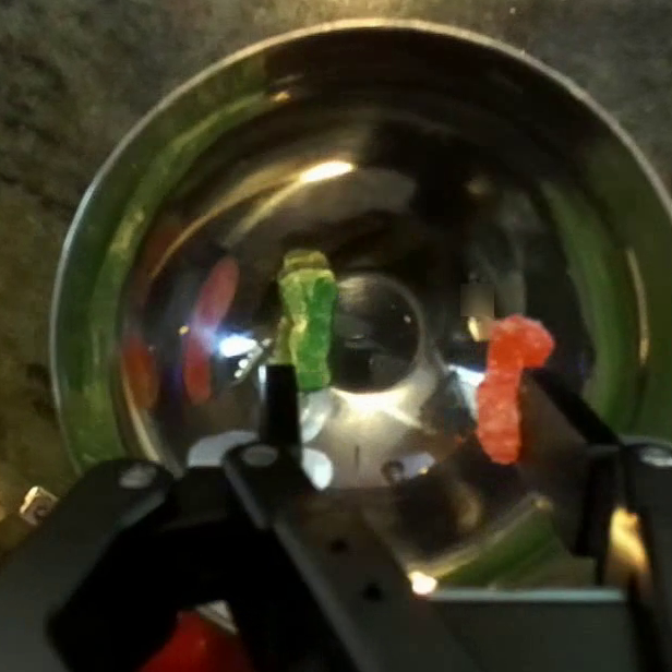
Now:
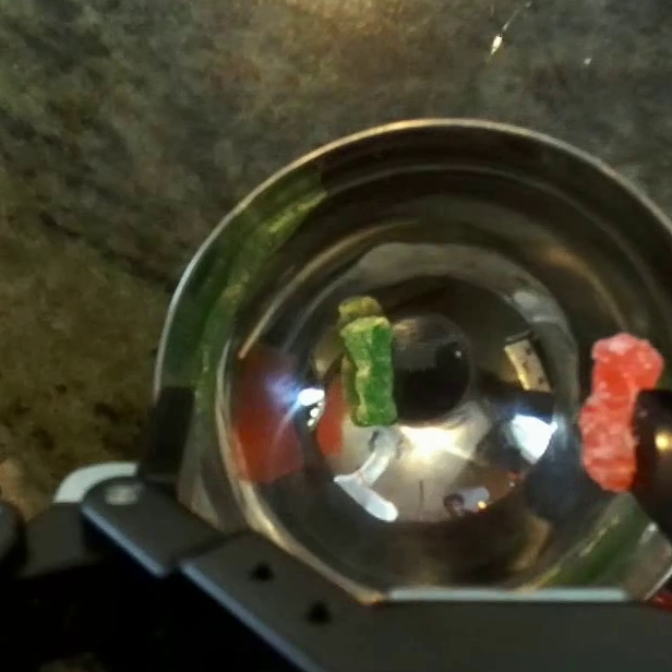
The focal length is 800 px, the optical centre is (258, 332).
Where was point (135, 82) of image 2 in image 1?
[79, 16]
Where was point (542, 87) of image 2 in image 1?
[514, 23]
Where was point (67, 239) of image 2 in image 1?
[3, 185]
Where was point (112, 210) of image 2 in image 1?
[51, 153]
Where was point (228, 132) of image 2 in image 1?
[177, 72]
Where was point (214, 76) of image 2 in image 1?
[162, 11]
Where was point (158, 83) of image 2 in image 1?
[103, 18]
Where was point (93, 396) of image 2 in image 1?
[25, 356]
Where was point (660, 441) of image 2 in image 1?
moved
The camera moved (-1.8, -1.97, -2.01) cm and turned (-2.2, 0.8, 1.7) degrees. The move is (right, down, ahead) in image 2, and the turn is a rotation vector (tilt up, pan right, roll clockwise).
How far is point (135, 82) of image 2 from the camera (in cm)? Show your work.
In image 1: (79, 16)
Lens distortion: small
Without the rotation = (79, 16) rotated by (2.2, -0.8, -1.7) degrees = (54, -15)
Shift in y = -15 - 82 = -97 px
Pixels from centre = -15 - 332 = -347 px
Depth = (focal length * move down - pixels from centre * move ahead) / shift = (800 * (-1.97) - (-347) * (-2.01)) / (-97) = (-1576 - 697.47) / (-97) = -2273.47 / (-97) = 23.4 cm
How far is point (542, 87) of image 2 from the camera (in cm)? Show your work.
In image 1: (514, 23)
Lens distortion: small
Without the rotation = (514, 23) rotated by (2.2, -0.8, -1.7) degrees = (496, -19)
Shift in y = -19 - 87 = -106 px
Pixels from centre = -19 - 332 = -351 px
Depth = (focal length * move down - pixels from centre * move ahead) / shift = (800 * (-1.97) - (-351) * (-2.01)) / (-106) = (-1576 - 705.51) / (-106) = -2281.51 / (-106) = 21.5 cm
